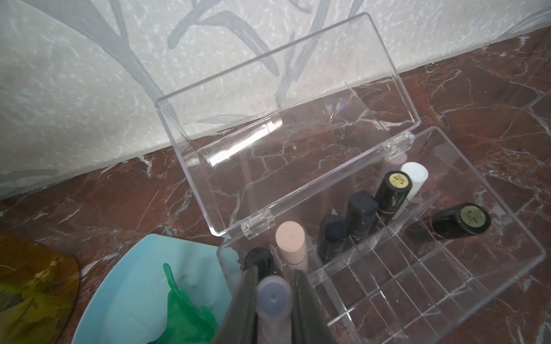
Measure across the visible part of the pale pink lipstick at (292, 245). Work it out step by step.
Actual size ≈ 1.8 cm
Edges: (278, 248), (306, 244)
Size in the image = √((306 - 278)² + (248 - 244)²) = 28 px
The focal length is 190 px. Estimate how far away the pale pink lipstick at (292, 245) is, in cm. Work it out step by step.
Distance = focal length · actual size / size in the image = 190 · 1.8 / 28 = 12.2 cm
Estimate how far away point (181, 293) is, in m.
0.191
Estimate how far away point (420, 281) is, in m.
0.171
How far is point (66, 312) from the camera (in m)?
0.203
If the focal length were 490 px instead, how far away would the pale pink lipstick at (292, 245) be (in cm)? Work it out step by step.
Distance = focal length · actual size / size in the image = 490 · 1.8 / 28 = 31.5 cm
